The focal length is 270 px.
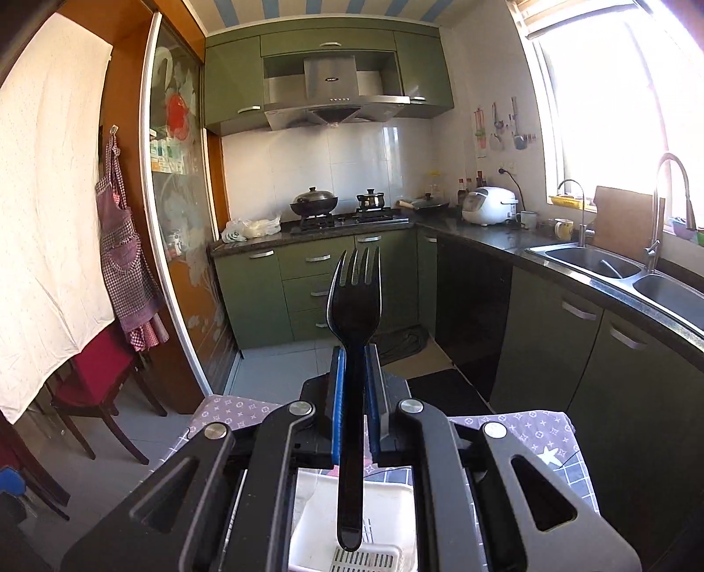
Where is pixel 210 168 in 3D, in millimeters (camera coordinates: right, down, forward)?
(-958, -838, 1556)

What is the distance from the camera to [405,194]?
2.089 meters

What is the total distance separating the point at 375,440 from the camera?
0.234 feet

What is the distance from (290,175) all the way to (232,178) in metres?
0.461

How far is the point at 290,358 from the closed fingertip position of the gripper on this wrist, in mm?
1739

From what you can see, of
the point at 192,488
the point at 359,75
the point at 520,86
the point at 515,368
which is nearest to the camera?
the point at 192,488

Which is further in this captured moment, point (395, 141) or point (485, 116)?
point (395, 141)

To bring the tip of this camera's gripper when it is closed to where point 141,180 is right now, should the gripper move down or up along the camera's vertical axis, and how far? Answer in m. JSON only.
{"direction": "up", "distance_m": 0.474}

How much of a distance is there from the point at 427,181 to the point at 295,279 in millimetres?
1346

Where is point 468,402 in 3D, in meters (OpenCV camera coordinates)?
(0.582, 0.550, 1.158)

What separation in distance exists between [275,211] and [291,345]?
1.012 meters

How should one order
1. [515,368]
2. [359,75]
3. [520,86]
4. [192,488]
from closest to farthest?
1. [192,488]
2. [515,368]
3. [520,86]
4. [359,75]

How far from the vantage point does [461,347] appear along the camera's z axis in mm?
1316

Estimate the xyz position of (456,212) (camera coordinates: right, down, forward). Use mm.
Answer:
(733, -533, 1709)

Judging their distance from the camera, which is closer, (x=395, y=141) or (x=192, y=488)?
(x=192, y=488)

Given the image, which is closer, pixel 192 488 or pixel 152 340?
pixel 192 488

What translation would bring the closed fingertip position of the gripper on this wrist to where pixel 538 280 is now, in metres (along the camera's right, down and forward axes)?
(0.584, -0.067, 0.565)

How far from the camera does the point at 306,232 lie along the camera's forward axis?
1593mm

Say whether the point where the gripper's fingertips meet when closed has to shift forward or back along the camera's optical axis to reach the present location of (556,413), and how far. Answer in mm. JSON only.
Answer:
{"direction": "forward", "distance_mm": 158}

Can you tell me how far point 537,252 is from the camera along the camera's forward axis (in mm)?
768

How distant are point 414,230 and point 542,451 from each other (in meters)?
1.523

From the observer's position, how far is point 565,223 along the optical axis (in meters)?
0.896

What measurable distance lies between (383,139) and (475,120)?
2.505 feet

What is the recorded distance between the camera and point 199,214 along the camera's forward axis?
1400mm

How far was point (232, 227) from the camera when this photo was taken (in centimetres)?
167.9

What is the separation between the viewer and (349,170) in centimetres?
196.7

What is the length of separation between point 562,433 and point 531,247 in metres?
0.814
